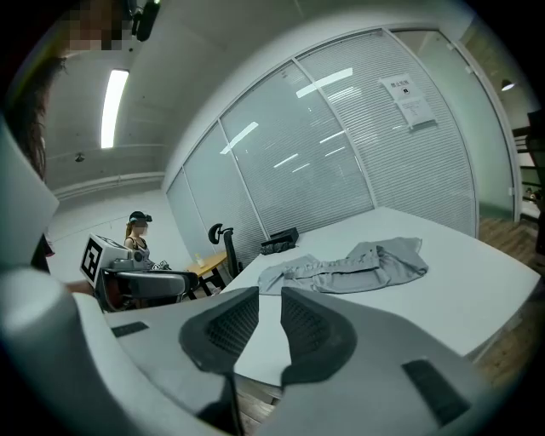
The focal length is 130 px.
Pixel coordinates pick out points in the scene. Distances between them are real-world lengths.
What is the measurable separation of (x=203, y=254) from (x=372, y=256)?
93.82 inches

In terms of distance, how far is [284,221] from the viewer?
4.097ft

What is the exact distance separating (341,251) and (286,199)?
0.772 metres

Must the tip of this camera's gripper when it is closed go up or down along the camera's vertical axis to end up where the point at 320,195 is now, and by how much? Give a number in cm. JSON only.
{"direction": "up", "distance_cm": 26.4}

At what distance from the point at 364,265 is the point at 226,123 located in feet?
5.794

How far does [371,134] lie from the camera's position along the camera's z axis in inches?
28.71

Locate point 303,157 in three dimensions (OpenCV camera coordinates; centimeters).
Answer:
(26.0, -53.2, 101.5)

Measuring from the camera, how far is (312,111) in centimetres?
86.5

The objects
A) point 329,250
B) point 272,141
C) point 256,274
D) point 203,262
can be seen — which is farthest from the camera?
point 203,262

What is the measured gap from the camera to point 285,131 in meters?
1.013

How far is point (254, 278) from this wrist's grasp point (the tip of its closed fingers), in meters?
0.550

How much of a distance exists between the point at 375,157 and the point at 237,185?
1342 mm

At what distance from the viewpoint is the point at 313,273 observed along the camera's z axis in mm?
417

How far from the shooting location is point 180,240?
7.613 ft

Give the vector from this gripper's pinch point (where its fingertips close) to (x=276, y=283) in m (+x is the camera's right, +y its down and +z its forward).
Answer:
(0.020, 0.195, 0.363)

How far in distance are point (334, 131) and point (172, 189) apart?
9.042 feet

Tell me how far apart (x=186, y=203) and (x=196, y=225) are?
42.6cm

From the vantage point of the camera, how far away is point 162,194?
2258mm

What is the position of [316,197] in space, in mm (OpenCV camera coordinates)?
(370, -191, 1056)

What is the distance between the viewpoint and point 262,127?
1.090m

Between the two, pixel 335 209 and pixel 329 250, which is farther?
pixel 335 209

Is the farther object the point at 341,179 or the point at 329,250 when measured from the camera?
the point at 341,179

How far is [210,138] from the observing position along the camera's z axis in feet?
4.597

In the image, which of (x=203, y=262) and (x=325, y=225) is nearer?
(x=325, y=225)

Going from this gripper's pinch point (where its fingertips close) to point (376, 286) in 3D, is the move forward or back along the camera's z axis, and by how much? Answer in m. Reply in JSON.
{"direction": "forward", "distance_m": 0.138}

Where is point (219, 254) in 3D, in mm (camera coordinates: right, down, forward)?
(-768, 484, 1726)

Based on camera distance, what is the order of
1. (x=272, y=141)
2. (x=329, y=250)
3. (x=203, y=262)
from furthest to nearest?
(x=203, y=262) > (x=272, y=141) > (x=329, y=250)
